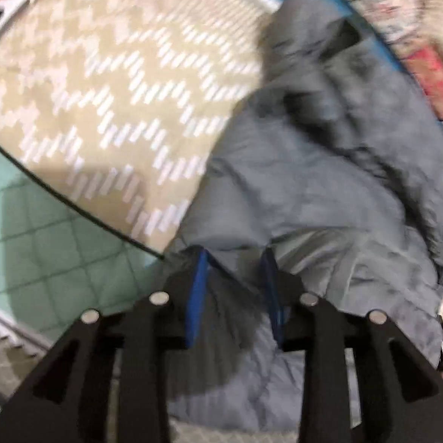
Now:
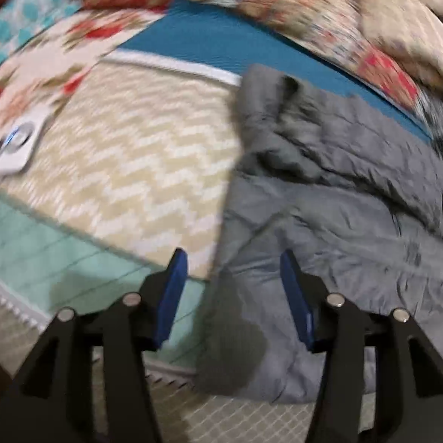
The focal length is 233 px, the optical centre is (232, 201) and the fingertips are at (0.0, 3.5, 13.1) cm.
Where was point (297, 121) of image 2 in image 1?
[350, 73]
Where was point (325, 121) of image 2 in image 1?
[375, 88]
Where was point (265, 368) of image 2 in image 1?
[229, 392]
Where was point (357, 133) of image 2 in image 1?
[404, 118]
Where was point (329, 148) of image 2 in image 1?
[372, 122]
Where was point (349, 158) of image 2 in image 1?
[392, 143]
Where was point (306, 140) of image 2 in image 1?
[357, 99]
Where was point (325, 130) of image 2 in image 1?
[372, 98]
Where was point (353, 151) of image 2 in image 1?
[396, 137]
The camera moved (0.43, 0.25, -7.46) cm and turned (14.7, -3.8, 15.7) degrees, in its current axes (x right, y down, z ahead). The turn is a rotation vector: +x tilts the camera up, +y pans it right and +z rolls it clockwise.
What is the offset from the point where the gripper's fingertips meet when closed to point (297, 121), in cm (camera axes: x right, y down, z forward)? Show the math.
Match in image 1: (350, 73)
Lens distortion: too large to triangulate
Depth ≈ 26.0 cm
Right of the camera ≈ 7.9 cm
Down from the camera ≈ -9.6 cm
From the fingertips = (right, down, depth) - fingertips = (7.9, -9.6, 26.0) - (0.0, 3.5, 13.1) = (7.9, -13.1, 12.9) cm
Between the fingers? no
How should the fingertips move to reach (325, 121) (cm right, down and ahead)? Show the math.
Match in image 1: (375, 88)
Lens distortion: too large to triangulate
Depth ≈ 26.6 cm
Right of the camera ≈ 11.9 cm
Down from the camera ≈ -10.1 cm
From the fingertips = (right, down, depth) - fingertips = (11.9, -10.1, 26.6) - (0.0, 3.5, 13.1) = (11.9, -13.6, 13.5) cm
Between the fingers? no
